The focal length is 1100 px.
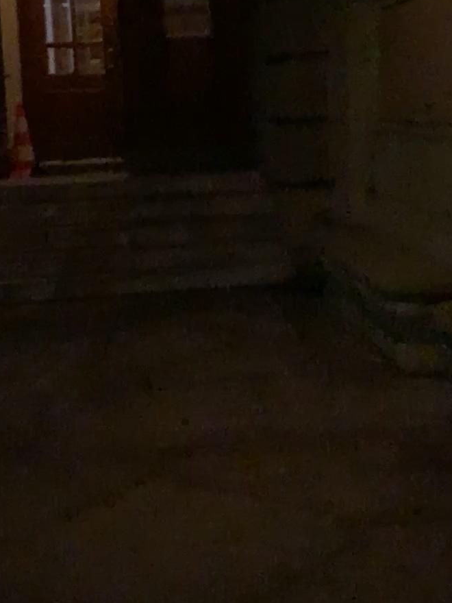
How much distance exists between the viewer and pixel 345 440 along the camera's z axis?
180 inches

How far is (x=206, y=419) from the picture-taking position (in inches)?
194

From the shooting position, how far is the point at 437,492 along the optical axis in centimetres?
399

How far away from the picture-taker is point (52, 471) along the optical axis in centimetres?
442

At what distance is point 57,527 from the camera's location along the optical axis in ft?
12.7
